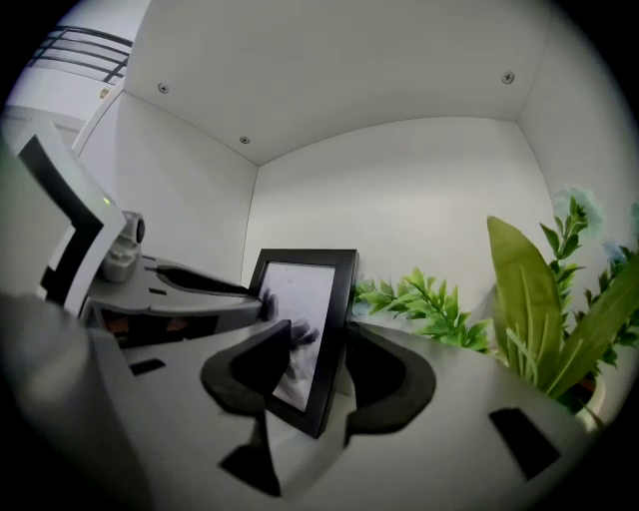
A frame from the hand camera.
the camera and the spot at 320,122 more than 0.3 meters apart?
nope

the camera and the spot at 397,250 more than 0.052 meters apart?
yep

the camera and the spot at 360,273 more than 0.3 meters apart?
nope

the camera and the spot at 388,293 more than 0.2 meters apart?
nope

